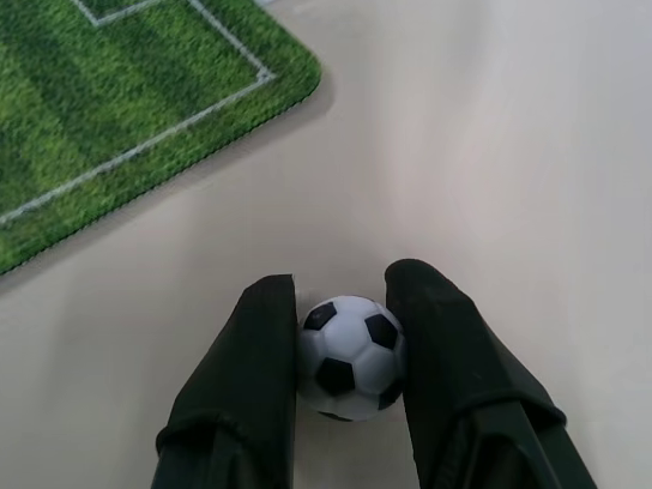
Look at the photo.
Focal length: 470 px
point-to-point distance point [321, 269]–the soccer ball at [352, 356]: 3.4 centimeters
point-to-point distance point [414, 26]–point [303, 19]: 3.4 centimeters
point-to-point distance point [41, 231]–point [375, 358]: 7.9 centimeters
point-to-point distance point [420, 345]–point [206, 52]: 10.1 centimeters
